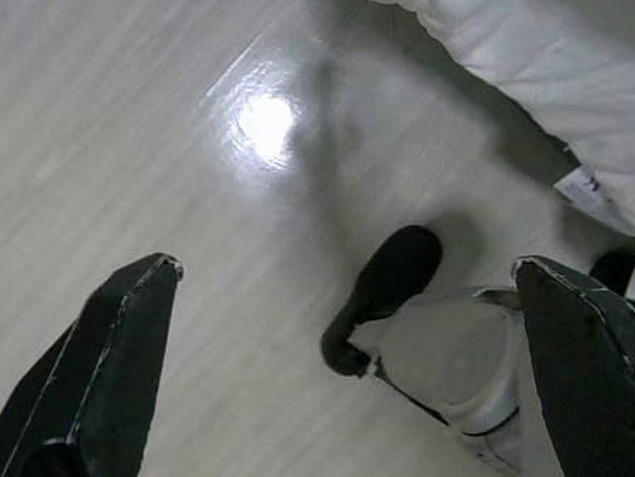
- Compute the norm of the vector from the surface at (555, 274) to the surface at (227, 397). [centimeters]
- 60.2 centimeters
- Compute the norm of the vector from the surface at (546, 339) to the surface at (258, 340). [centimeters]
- 56.9 centimeters
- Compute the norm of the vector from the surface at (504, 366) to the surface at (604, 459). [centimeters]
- 22.3 centimeters
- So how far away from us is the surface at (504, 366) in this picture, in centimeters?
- 29.5 centimeters
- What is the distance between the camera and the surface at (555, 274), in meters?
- 0.100 meters
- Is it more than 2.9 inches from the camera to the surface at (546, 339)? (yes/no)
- yes
